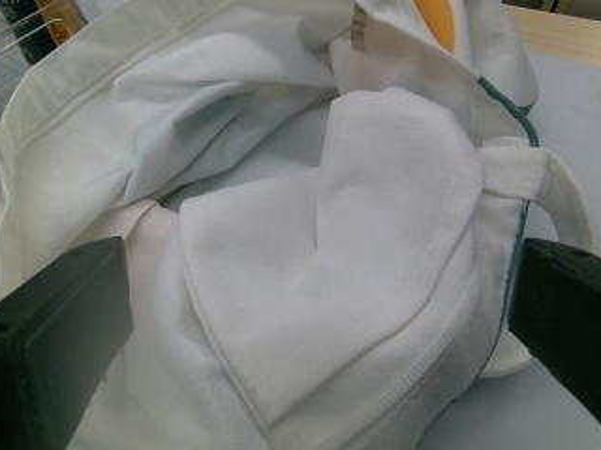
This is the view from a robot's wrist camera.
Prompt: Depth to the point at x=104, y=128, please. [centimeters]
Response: Approximately 23.6 cm.

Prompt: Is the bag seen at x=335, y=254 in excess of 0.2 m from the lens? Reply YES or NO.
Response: NO

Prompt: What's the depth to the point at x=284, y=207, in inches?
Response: I'd estimate 7.5 in.

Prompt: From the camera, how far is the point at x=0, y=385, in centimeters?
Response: I'd say 5.7 cm.

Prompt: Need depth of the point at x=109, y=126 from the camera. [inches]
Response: I'd say 9.4 in.

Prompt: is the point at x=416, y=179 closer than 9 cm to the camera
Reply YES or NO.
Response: NO

